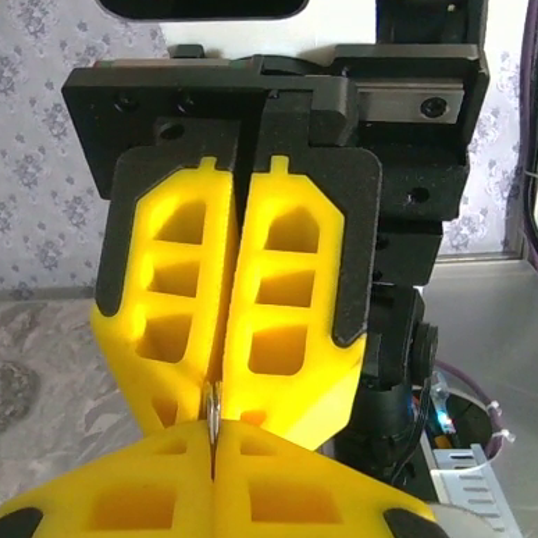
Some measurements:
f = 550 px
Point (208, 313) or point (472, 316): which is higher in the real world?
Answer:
point (208, 313)
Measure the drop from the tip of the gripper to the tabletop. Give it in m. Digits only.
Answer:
0.291
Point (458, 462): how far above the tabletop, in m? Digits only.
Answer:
0.000
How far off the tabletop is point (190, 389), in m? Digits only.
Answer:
0.297
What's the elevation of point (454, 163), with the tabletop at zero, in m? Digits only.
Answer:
0.317
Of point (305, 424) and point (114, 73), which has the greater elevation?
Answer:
point (114, 73)
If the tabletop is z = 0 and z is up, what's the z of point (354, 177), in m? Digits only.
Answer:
0.325
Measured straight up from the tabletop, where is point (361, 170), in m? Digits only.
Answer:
0.326
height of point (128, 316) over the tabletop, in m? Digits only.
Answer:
0.306
